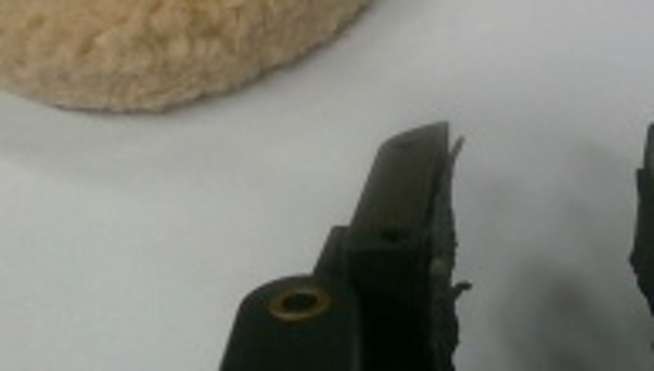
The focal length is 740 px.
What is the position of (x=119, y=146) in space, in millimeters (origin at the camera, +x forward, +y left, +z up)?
(164, 42, 8)

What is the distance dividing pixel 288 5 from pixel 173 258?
0.053 metres

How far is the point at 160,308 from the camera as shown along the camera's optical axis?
143 mm

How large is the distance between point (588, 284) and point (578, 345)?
1.1 cm

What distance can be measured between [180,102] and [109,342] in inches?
1.90

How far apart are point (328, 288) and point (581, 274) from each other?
0.066 metres

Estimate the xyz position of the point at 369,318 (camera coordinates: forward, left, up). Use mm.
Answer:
(75, -5, -13)

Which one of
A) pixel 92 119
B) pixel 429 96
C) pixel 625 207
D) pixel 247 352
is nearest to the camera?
pixel 247 352

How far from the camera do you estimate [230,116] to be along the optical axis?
160 millimetres

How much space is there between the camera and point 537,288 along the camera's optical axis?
4.87 inches

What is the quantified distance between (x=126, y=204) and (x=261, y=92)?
0.035 metres

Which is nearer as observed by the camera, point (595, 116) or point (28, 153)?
point (595, 116)

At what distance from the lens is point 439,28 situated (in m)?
0.156

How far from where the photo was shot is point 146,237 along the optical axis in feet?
0.498

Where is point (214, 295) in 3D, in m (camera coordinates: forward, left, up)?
(0.141, 0.020, -0.020)

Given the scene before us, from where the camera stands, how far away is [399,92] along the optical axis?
151 mm

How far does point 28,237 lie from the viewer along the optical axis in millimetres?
160

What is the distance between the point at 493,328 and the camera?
123mm

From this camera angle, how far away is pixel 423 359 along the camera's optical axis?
2.96 inches

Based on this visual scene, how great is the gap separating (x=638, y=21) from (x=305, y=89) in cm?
7.2

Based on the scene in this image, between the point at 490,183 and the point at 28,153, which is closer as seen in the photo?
the point at 490,183

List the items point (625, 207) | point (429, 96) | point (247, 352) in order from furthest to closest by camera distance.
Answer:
point (429, 96), point (625, 207), point (247, 352)
